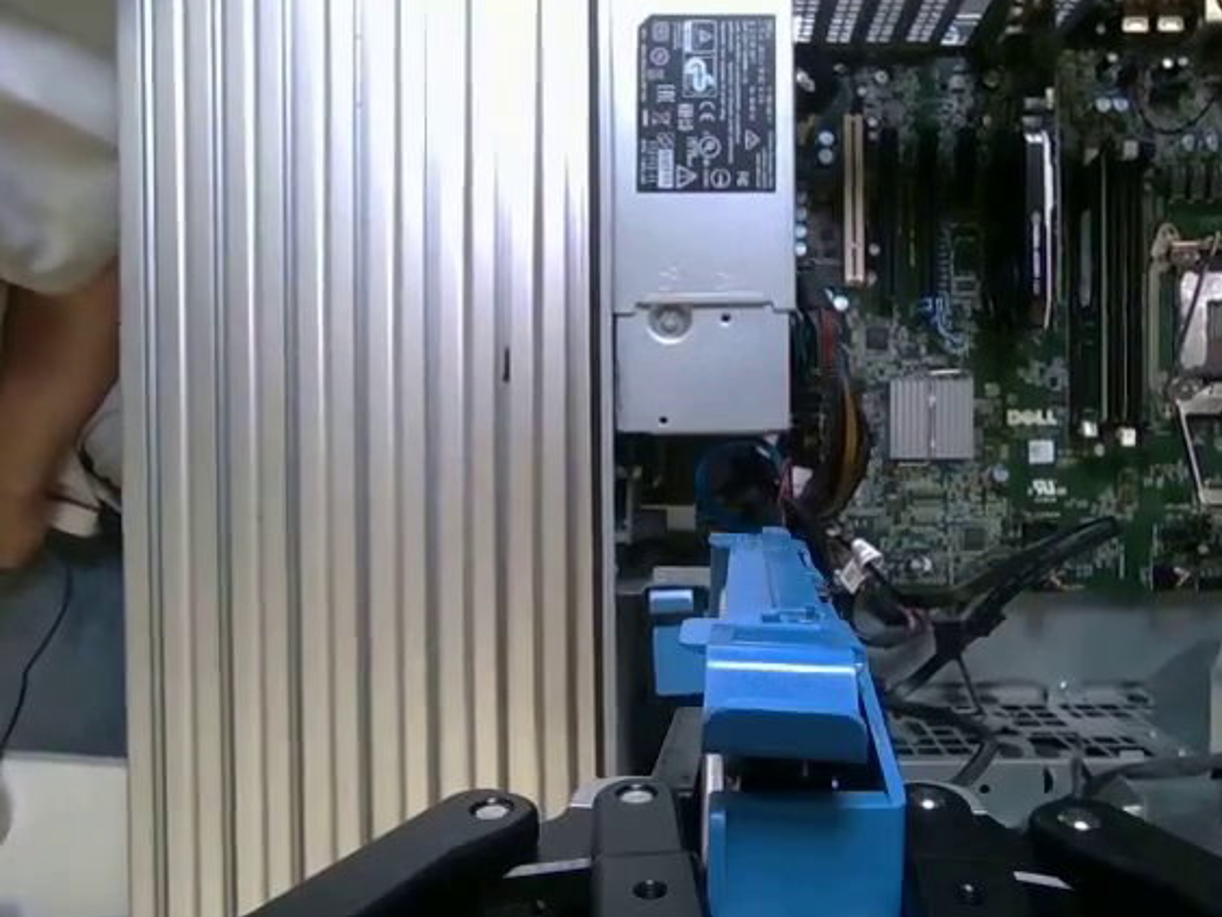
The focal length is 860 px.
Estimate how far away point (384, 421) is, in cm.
47.4
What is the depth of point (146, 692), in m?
0.479
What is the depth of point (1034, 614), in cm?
46.9
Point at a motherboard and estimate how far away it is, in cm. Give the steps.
Location: (1106, 280)
Opposite edges: (1088, 49), (1093, 586)
Apparent span = √((1093 − 1088)² + (586 − 49)²) = 537 px
True span ≈ 28.0 cm
Depth = focal length × true span ÷ apparent span = 860 × 28.0 ÷ 537 = 44.8 cm
